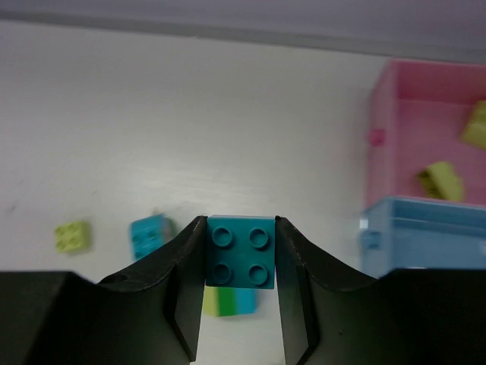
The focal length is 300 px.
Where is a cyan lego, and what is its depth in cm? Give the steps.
Pixel: (240, 261)
Endpoints: (239, 288), (241, 217)
Size in pixels = sqrt((241 - 239)**2 + (288 - 217)**2) = 71 px
Actual size ~ 3.1 cm
Distance = focal length * actual size / size in pixels = 300 * 3.1 / 71 = 13.1 cm
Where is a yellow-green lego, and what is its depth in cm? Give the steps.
Pixel: (441, 182)
Endpoints: (426, 194), (458, 175)
Size in pixels = sqrt((458 - 426)**2 + (194 - 175)**2) = 37 px
Actual size ~ 3.7 cm
Distance = focal length * actual size / size in pixels = 300 * 3.7 / 37 = 30.0 cm
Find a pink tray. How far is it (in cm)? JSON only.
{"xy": [422, 100], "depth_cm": 35.3}
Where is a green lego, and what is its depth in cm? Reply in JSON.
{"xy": [473, 136], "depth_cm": 32.9}
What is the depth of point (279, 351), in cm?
30.1
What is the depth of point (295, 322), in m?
0.08
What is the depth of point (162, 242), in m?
0.28
